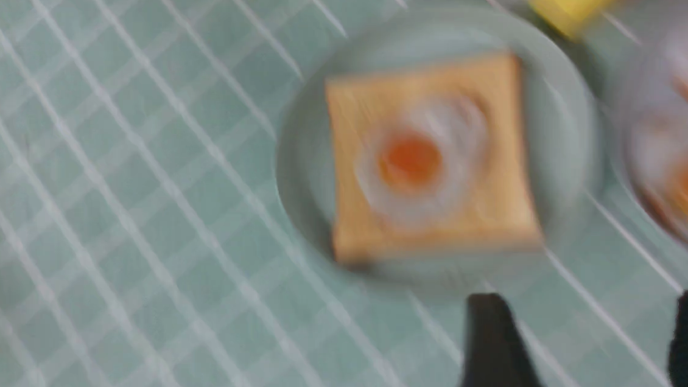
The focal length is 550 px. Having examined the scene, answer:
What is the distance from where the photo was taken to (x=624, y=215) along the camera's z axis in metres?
0.299

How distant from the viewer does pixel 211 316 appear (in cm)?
36.1

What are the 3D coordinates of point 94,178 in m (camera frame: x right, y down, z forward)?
(-0.177, -0.011, 0.404)

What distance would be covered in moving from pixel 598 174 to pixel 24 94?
1.355ft

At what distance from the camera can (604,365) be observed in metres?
0.293

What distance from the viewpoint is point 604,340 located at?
0.294m

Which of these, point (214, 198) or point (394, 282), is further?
point (214, 198)

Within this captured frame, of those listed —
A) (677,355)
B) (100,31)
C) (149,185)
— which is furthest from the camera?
(100,31)

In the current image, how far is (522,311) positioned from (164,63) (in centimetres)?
29.3

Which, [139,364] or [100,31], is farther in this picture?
[100,31]

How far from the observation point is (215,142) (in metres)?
0.379

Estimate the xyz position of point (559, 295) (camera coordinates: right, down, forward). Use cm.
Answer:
(12.0, 5.7, 30.3)

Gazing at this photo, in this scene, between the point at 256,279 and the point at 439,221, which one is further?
the point at 256,279

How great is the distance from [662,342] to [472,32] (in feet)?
0.663

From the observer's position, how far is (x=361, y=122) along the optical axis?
325 mm

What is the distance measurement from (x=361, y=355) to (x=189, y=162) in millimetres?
174

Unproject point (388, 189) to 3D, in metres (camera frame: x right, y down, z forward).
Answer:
(0.026, -0.002, 0.314)

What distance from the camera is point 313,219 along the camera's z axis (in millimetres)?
341

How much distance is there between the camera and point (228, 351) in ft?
1.161

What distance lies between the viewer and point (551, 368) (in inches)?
11.80

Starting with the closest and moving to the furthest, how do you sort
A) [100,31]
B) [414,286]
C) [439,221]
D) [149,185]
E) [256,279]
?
[439,221], [414,286], [256,279], [149,185], [100,31]

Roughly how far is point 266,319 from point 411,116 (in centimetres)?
15.5

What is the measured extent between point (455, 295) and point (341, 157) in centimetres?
10.5
